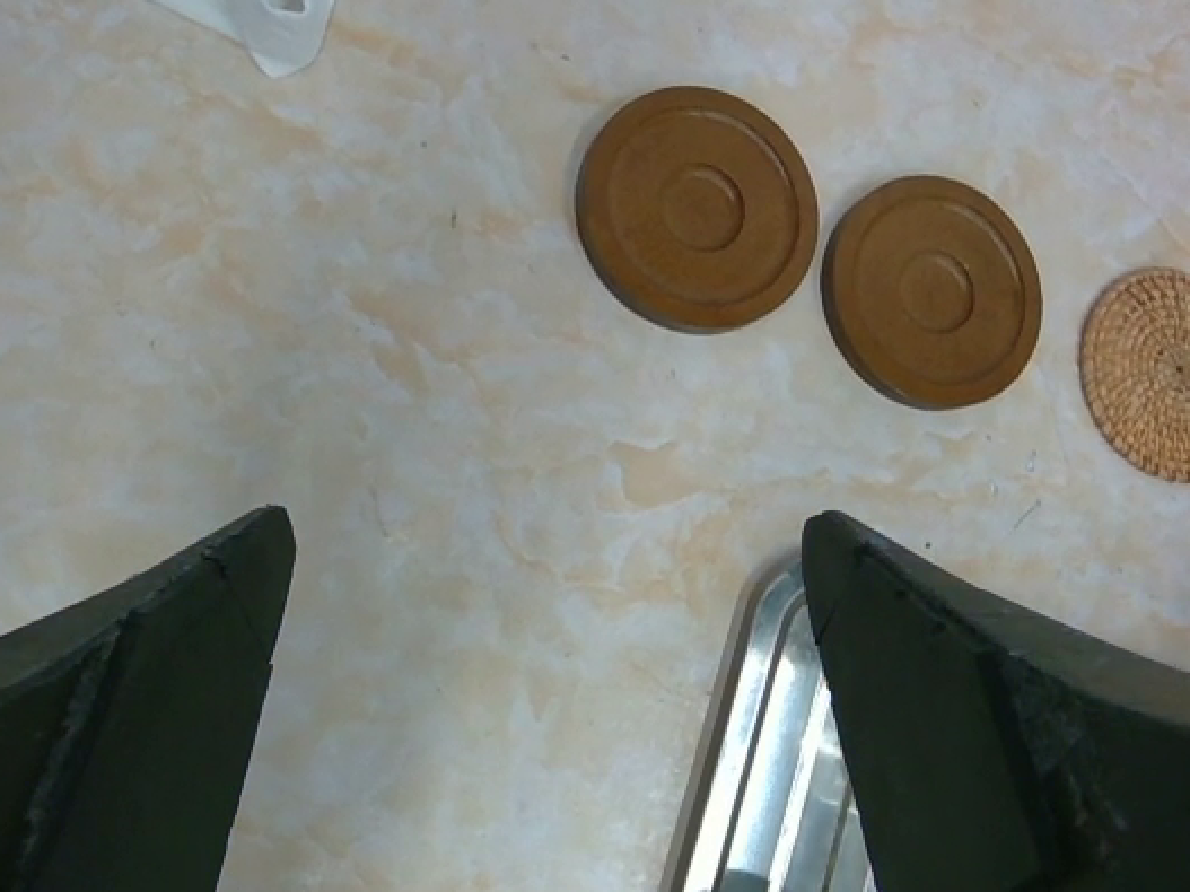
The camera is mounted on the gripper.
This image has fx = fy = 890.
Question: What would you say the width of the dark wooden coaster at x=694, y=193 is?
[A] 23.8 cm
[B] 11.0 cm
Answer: B

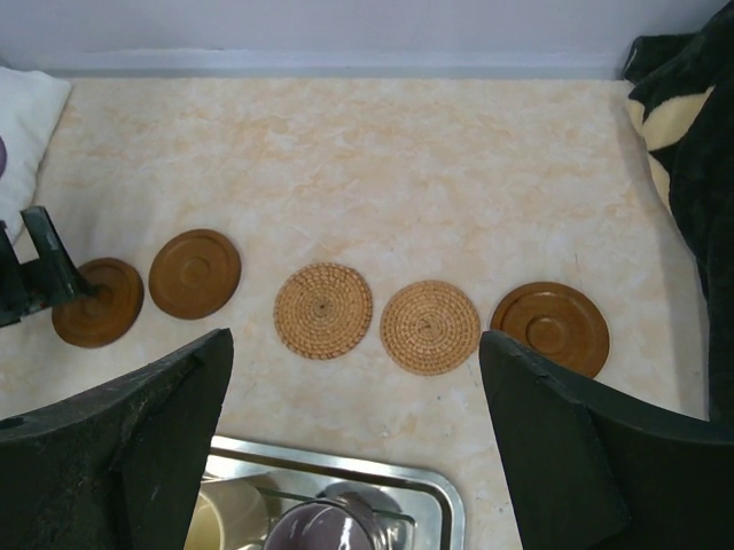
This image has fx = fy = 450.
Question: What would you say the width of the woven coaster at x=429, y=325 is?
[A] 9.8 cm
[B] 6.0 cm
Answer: A

